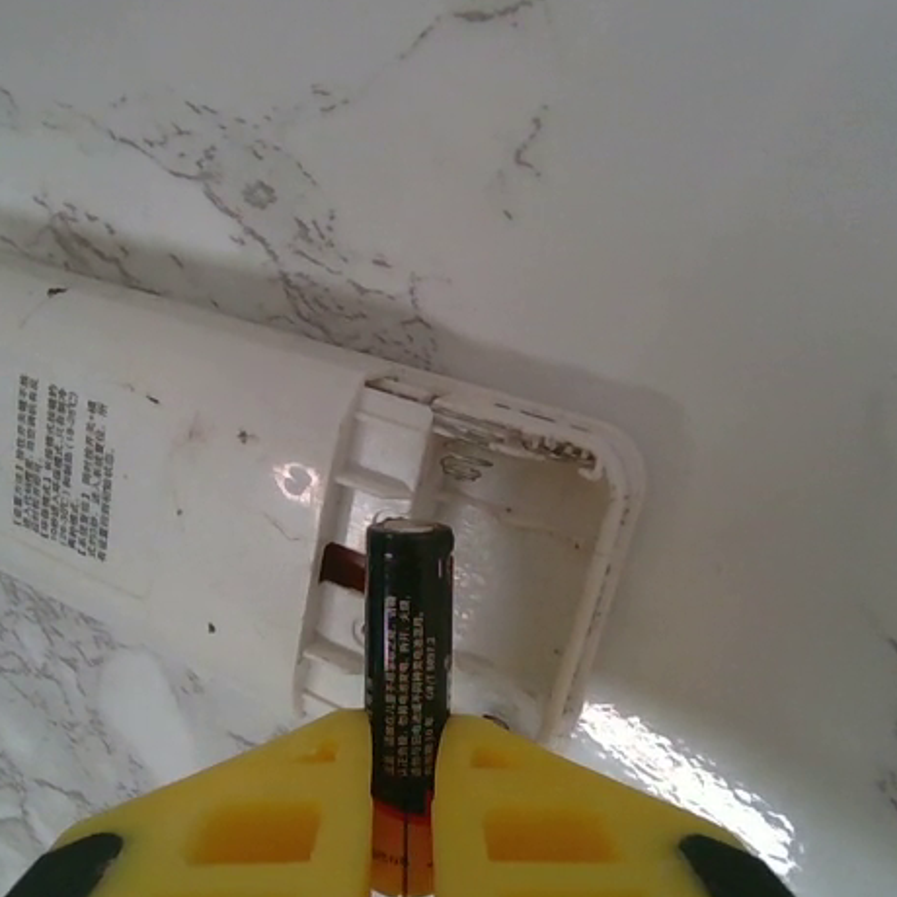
I can touch the battery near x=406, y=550 with my fingertips by moving 0.0cm to the right, 2.7cm up and 0.4cm forward.
